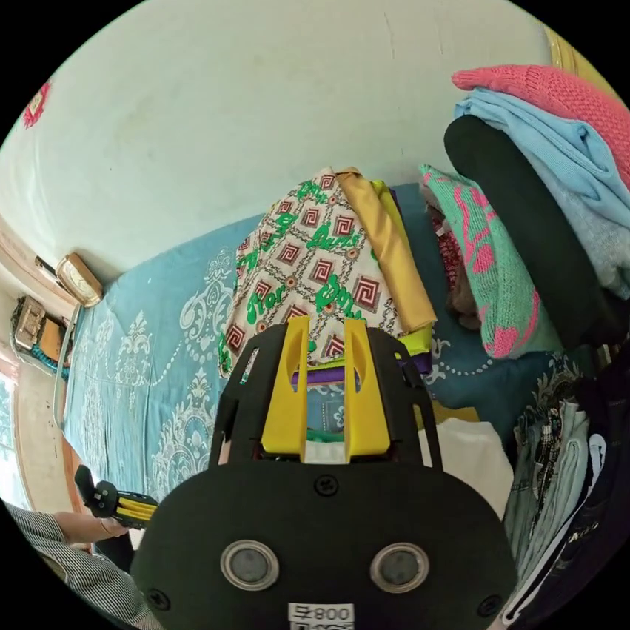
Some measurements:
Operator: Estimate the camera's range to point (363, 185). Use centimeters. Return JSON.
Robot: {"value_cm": 42.4}
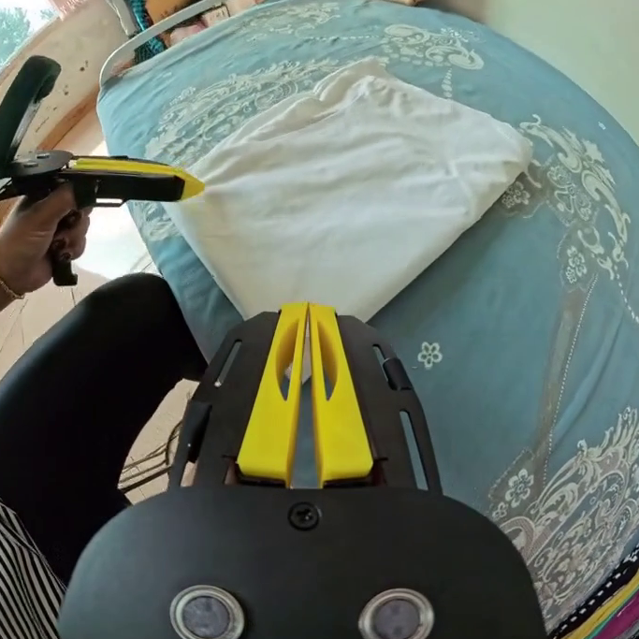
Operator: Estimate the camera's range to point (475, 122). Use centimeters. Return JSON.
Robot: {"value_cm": 30.1}
